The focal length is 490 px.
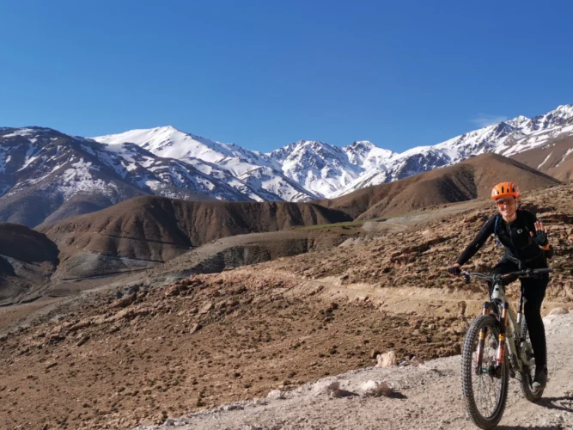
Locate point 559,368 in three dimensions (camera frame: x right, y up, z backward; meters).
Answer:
(4.51, -2.54, -7.71)

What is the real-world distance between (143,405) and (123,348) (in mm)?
12311

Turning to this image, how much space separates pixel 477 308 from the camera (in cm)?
1581

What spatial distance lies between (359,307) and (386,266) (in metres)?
4.11

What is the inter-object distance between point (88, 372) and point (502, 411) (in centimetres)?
2304

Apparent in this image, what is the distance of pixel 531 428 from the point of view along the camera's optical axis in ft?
17.9

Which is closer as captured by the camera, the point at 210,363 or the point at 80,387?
the point at 210,363

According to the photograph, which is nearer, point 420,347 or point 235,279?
point 420,347

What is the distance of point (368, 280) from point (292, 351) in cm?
791

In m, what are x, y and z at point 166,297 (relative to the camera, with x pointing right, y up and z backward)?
(-7.98, -5.55, -33.30)

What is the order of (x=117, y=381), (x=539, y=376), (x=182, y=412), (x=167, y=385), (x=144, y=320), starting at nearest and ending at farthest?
(x=539, y=376)
(x=182, y=412)
(x=167, y=385)
(x=117, y=381)
(x=144, y=320)

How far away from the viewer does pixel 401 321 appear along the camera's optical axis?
16609 millimetres

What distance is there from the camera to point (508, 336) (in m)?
5.62

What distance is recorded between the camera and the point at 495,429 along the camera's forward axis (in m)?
5.54

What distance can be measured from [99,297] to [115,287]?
13.0m

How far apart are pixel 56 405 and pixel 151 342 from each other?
18.9ft

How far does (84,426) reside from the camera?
51.4 ft

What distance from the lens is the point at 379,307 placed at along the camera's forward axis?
1943cm

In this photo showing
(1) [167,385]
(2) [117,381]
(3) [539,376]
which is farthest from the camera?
(2) [117,381]

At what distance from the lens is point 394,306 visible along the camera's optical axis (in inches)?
740

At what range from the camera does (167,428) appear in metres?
8.62

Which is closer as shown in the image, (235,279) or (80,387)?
(80,387)

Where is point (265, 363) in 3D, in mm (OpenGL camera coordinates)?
(-677, -4809, -15891)
